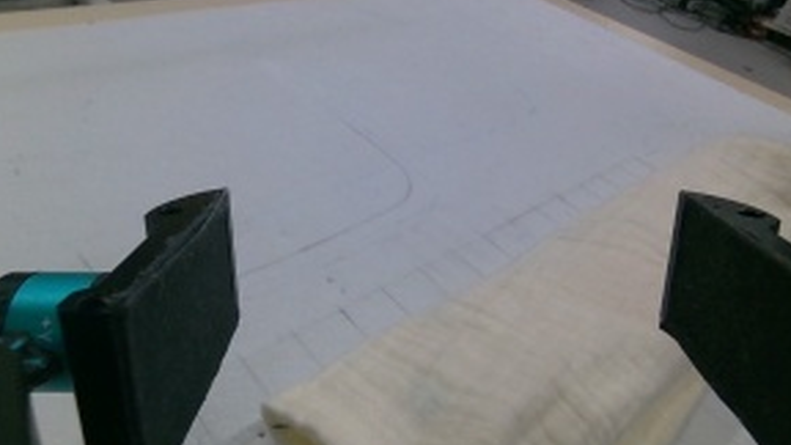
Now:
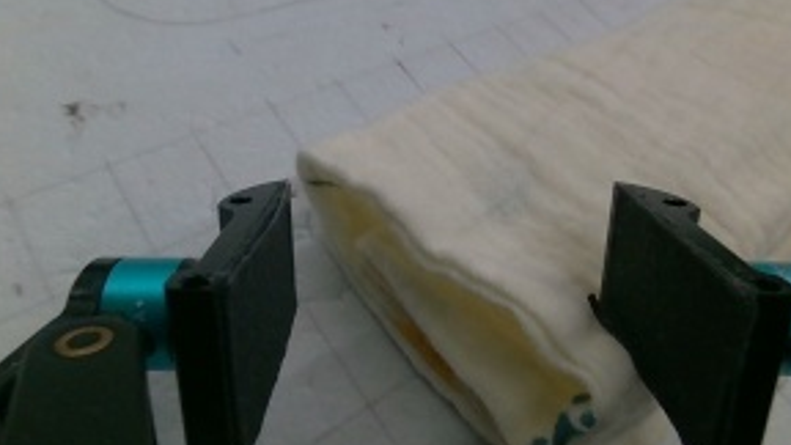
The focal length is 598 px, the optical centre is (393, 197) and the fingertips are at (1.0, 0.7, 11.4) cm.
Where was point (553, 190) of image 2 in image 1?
[457, 391]
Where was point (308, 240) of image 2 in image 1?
out of view
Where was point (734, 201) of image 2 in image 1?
[588, 397]
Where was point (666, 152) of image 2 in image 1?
[538, 358]
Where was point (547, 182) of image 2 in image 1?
[452, 387]
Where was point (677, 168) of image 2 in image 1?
[547, 370]
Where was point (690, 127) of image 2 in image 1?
[555, 341]
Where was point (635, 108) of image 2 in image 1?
[514, 330]
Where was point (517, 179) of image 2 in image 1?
[429, 390]
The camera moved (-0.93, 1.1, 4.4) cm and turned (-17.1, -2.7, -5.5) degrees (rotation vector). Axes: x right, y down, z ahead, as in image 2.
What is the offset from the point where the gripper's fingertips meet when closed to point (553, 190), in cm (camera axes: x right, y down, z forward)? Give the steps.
Match in image 1: (457, 391)
Lens distortion: small
Without the rotation = (457, 391) rotated by (17.1, 2.7, 5.5) degrees = (472, 213)
Disparity in x = 472 - 553 = -81 px
Pixels from centre = 472 - 393 = 79 px
Depth = (focal length * move right - pixels from centre * move ahead) / disparity = (598 * (-0.93) - 79 * 4.4) / (-81) = (-556.14 - 347.6) / (-81) = -903.74 / (-81) = 11.2 cm
Right of the camera = (x - centre x) * depth / focal length = (553 - 393) * 11.2 / 598 = 3.0 cm
Down from the camera = (y - centre y) * depth / focal length = (190 - 197) * 11.2 / 598 = -0.1 cm
Offset = (right, down, depth) - fingertips = (3.0, -0.1, 11.2) - (1.0, 0.7, 11.4) = (2.0, -0.8, -0.2) cm
Between the fingers? maybe
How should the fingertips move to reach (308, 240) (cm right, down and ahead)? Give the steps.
Match in image 1: out of view, so can't triangulate
Estimated depth ~ 12.7 cm
Right of the camera = (x - centre x) * depth / focal length = (308 - 393) * 12.7 / 598 = -1.8 cm
Down from the camera = (y - centre y) * depth / focal length = (240 - 197) * 12.7 / 598 = 0.9 cm
Offset = (right, down, depth) - fingertips = (-1.8, 0.9, 12.7) - (1.0, 0.7, 11.4) = (-2.8, 0.2, 1.3) cm
Between the fingers? maybe
